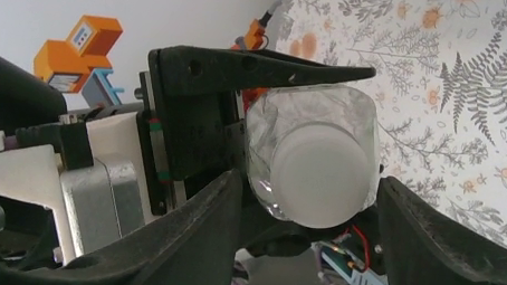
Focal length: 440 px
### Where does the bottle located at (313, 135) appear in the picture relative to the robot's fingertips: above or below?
above

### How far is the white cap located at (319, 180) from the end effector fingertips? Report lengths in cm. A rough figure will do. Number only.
1

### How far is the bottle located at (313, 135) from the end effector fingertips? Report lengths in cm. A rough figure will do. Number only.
2

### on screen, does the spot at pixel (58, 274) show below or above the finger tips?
below

